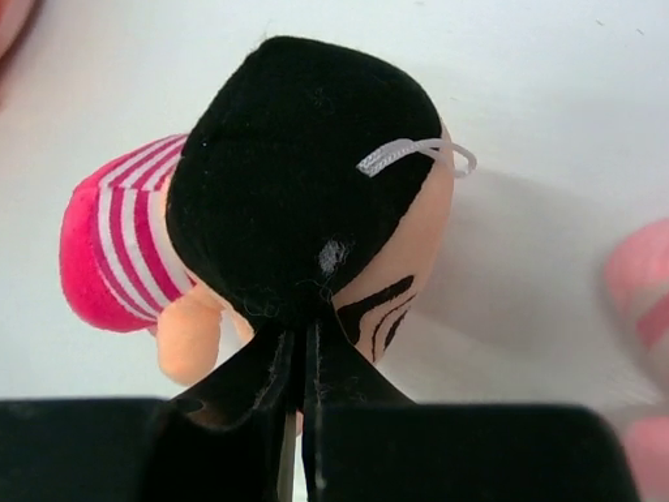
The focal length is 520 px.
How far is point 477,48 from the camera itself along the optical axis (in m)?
0.27

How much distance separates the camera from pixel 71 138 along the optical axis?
40.1 centimetres

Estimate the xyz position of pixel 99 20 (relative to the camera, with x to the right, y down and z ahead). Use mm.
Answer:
(-200, -197, 428)

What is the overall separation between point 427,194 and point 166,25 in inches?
13.31

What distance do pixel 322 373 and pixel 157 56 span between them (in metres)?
0.36

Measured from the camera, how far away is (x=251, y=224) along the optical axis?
120 millimetres

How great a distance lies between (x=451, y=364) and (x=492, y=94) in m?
0.14

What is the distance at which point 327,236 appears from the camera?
120 millimetres

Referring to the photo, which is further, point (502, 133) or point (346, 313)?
point (502, 133)

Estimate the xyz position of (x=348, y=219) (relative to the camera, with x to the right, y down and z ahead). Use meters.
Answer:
(0.003, -0.007, 0.122)

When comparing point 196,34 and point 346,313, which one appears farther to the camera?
point 196,34

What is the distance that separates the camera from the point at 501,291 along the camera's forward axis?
23.5 cm

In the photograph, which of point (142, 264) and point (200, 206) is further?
point (142, 264)

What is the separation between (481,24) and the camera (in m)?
0.28

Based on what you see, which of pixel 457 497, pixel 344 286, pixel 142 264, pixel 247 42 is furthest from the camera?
pixel 247 42

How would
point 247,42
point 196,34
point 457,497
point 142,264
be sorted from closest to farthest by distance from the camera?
point 457,497 < point 142,264 < point 247,42 < point 196,34

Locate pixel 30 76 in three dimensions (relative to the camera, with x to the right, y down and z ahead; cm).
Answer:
(-27.3, -15.7, 45.2)

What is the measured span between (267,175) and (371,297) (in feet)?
0.13

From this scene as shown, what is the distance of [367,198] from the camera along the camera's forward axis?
12.4 centimetres

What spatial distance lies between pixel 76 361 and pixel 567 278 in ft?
0.98

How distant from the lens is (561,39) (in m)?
0.25

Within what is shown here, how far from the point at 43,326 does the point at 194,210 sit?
0.976ft

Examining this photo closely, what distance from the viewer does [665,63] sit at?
231 mm
